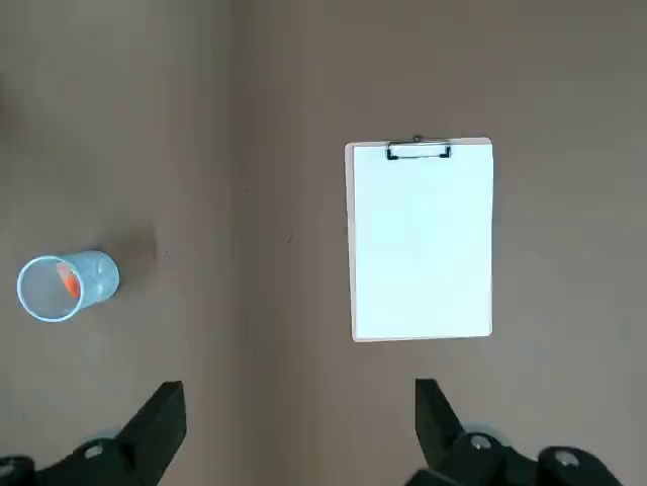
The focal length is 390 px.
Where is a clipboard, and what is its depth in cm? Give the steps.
Position in the image: (422, 241)
Endpoints: (418, 142), (425, 338)
Span in the image = sqrt((425 - 418)^2 + (338 - 142)^2) = 196 px
Physical span: about 30.5 cm
Depth = focal length * physical span / span in the image = 390 * 30.5 / 196 = 60.7 cm
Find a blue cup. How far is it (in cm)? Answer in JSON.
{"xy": [66, 287], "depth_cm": 57.7}
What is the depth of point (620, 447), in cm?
63.4
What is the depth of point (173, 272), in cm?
61.2
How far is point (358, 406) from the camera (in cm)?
63.1
